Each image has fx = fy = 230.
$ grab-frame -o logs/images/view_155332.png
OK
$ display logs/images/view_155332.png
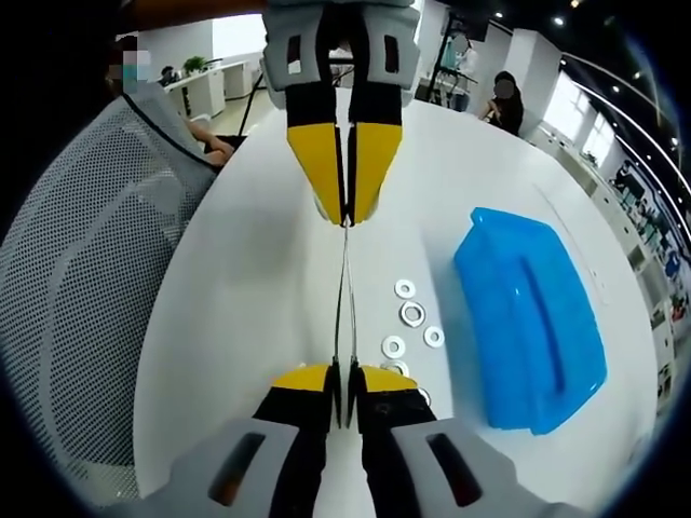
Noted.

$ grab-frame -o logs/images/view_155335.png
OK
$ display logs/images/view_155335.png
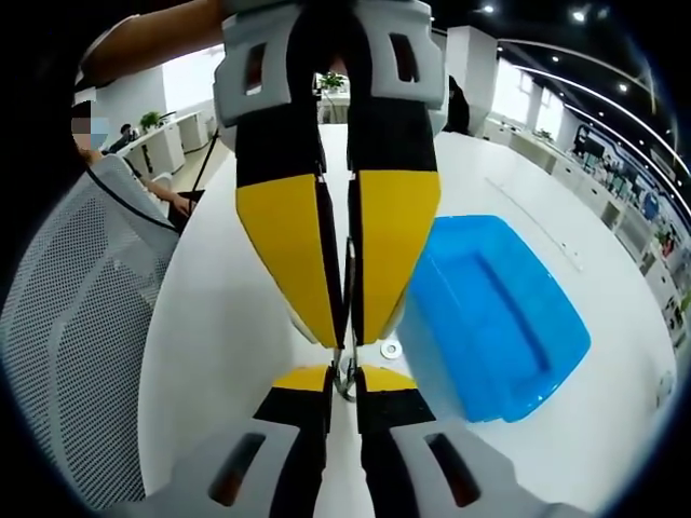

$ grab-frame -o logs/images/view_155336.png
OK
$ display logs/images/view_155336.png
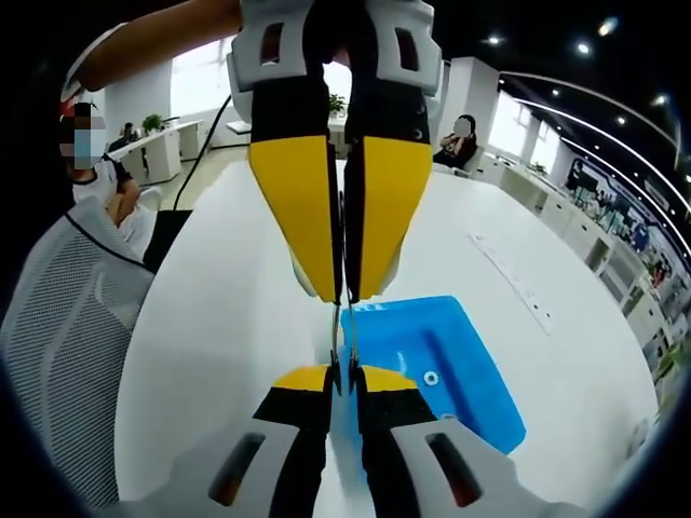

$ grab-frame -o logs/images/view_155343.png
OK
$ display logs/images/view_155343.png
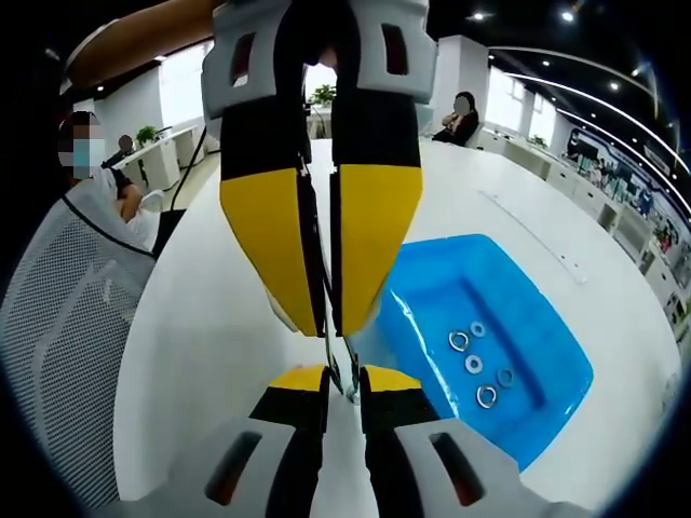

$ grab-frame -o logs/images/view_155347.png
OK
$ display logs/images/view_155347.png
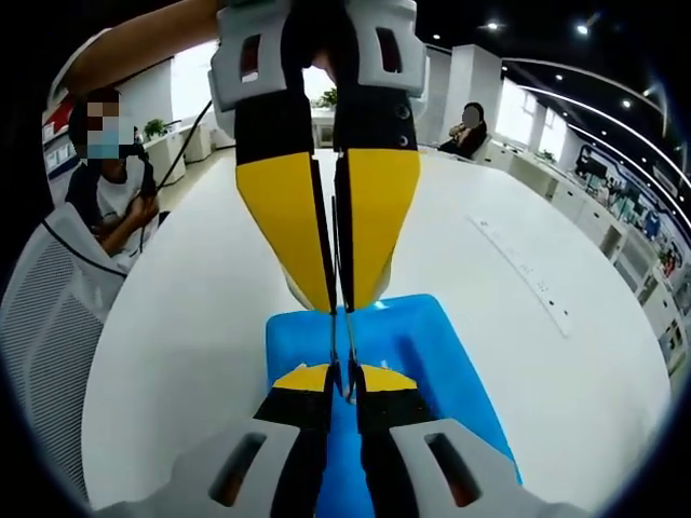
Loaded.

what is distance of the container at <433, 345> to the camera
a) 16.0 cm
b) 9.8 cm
a) 16.0 cm
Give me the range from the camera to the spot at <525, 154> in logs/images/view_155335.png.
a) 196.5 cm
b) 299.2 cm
a) 196.5 cm
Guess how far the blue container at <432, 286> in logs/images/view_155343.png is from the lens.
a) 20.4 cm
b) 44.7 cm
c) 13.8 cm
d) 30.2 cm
a) 20.4 cm
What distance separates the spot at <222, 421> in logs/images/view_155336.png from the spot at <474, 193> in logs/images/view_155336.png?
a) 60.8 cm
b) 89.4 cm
b) 89.4 cm
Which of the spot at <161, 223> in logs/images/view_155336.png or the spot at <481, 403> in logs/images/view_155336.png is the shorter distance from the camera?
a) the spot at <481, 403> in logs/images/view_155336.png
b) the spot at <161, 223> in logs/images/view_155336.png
a) the spot at <481, 403> in logs/images/view_155336.png
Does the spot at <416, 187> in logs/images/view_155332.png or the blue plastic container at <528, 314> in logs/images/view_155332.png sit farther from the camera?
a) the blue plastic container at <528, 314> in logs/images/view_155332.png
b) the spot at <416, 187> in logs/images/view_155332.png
b) the spot at <416, 187> in logs/images/view_155332.png
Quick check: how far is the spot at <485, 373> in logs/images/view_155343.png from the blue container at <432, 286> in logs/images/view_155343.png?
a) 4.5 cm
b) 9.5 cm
b) 9.5 cm
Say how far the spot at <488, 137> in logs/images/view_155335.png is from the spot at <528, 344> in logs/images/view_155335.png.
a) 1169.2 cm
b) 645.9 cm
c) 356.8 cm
c) 356.8 cm
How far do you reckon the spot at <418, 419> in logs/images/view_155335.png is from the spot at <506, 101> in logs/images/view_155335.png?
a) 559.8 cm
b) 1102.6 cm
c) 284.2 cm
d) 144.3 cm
a) 559.8 cm
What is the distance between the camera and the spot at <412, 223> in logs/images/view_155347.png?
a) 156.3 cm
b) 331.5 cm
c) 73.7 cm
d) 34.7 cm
d) 34.7 cm
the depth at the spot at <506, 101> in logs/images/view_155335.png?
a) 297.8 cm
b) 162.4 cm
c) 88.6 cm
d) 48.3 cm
a) 297.8 cm
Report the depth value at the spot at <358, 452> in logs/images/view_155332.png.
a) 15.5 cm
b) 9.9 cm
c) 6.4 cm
b) 9.9 cm
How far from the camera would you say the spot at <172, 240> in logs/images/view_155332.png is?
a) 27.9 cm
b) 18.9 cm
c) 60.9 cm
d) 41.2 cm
b) 18.9 cm
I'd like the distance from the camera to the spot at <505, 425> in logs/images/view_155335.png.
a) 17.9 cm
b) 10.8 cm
b) 10.8 cm
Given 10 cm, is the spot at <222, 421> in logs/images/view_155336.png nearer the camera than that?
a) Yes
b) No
b) No
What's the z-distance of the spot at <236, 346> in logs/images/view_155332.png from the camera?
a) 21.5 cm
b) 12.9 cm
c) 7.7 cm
b) 12.9 cm
